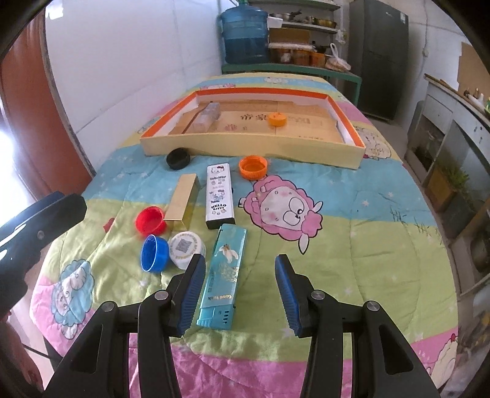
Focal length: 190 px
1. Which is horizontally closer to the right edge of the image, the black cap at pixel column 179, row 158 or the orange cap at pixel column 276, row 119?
the orange cap
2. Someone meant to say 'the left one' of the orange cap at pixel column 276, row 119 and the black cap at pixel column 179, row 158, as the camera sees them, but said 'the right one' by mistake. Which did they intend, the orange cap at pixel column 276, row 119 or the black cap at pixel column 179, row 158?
the black cap
